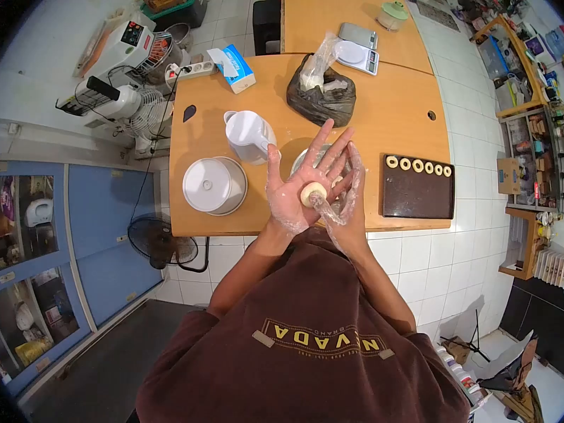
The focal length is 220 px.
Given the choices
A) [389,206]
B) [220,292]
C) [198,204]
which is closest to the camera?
[220,292]

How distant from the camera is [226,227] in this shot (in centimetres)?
82.0

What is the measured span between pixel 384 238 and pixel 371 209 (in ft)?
2.95

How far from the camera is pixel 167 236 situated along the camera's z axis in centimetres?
123.0

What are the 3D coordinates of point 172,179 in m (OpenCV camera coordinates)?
(-0.437, -0.128, 0.777)

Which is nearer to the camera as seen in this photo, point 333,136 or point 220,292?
point 220,292

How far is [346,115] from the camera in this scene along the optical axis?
0.68 m

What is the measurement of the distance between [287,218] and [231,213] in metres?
0.50

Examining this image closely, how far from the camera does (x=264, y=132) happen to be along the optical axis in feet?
1.86

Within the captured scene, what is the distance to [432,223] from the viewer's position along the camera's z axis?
752 mm

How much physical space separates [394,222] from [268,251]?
594 mm

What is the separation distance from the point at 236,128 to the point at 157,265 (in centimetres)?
115.1

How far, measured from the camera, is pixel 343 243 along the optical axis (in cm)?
30.5

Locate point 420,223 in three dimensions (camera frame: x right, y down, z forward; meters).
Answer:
(0.561, 0.046, 0.753)

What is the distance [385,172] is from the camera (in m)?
0.74

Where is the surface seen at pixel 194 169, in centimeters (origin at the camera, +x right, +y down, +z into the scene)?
(-27.7, -13.4, 63.7)

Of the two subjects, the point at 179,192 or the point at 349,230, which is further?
the point at 179,192

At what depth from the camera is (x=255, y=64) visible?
746 mm

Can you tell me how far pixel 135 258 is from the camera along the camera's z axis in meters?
1.07

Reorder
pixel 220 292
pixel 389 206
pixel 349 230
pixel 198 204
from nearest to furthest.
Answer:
pixel 349 230 → pixel 220 292 → pixel 198 204 → pixel 389 206

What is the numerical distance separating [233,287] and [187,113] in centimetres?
71.3

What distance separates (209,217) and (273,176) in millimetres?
543

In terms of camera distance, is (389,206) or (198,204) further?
(389,206)
